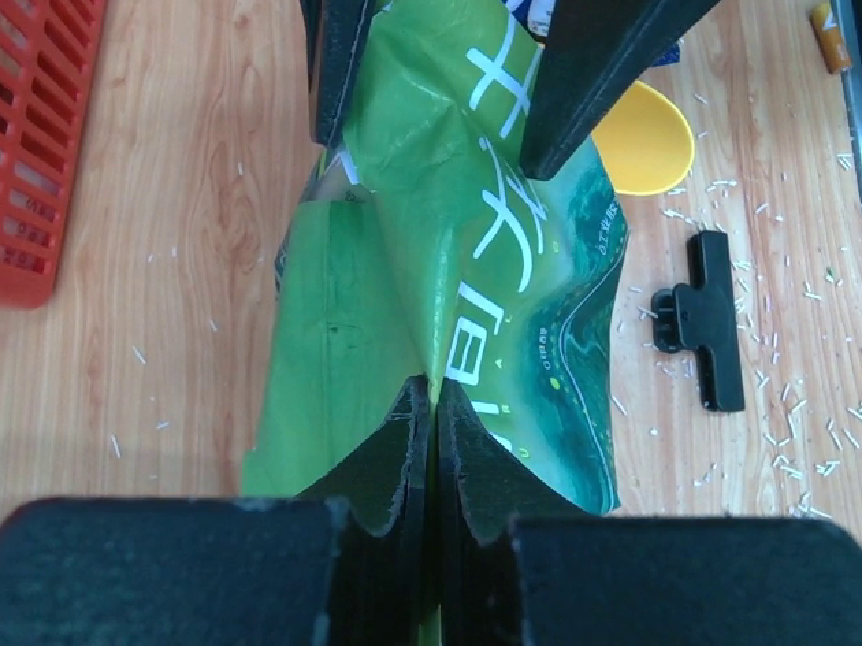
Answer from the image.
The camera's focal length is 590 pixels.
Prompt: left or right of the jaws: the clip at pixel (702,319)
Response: Right

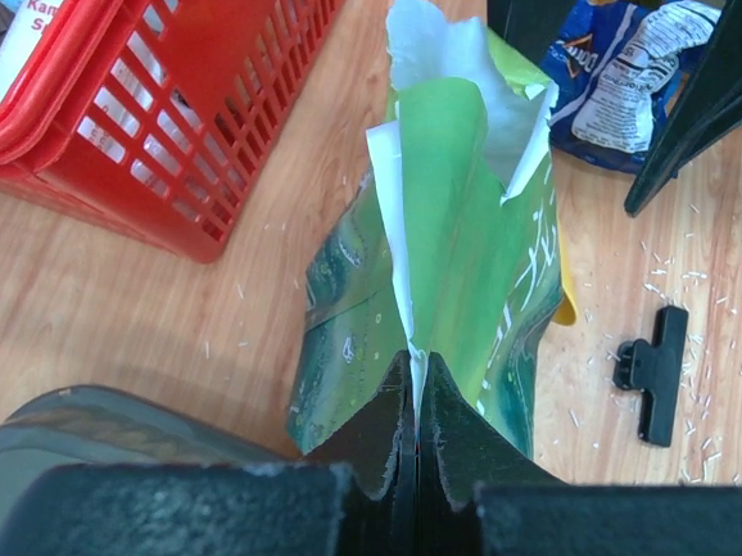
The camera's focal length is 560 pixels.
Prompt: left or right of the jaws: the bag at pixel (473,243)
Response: Right

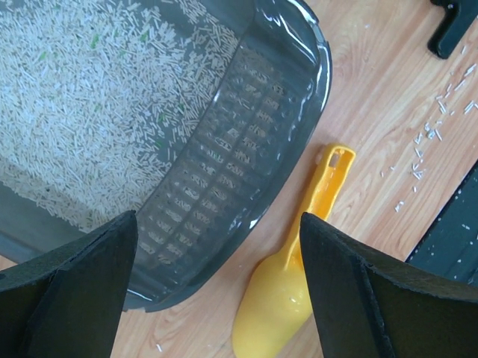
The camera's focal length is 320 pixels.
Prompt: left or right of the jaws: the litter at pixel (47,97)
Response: Left

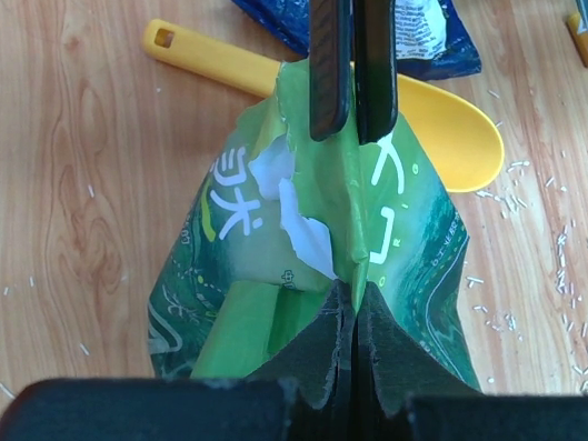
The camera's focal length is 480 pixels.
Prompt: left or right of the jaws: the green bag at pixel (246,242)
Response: Left

